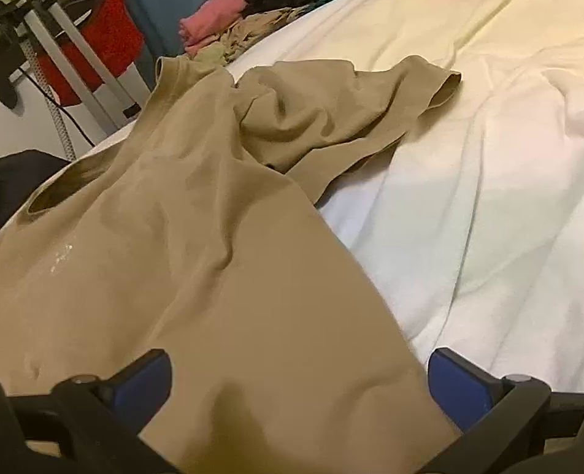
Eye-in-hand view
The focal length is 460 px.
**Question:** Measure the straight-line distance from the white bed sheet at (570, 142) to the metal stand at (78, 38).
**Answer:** 1194 mm

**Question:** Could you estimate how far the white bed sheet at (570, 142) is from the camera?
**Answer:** 207 mm

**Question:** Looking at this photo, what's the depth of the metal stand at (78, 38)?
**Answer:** 1037 mm

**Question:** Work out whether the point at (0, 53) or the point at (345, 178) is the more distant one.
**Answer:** the point at (0, 53)

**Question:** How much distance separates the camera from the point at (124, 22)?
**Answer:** 1058 mm

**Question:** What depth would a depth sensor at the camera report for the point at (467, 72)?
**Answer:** 294 mm

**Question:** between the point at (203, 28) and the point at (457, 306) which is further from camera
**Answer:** the point at (203, 28)

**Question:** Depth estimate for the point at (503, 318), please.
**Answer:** 159 mm

